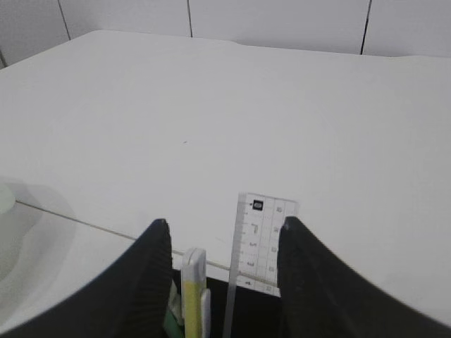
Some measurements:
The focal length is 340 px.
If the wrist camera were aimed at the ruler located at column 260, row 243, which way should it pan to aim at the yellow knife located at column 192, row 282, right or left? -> left
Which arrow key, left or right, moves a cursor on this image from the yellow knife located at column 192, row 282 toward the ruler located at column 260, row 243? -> right
